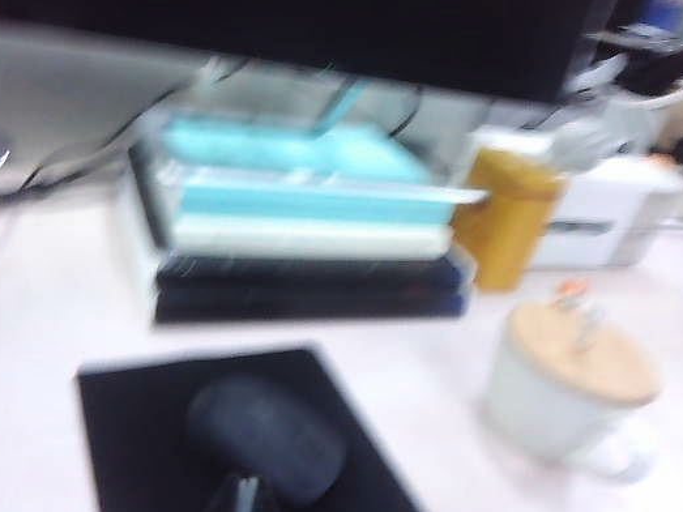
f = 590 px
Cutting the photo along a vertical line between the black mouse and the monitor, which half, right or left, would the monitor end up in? right
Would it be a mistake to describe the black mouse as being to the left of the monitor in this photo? no
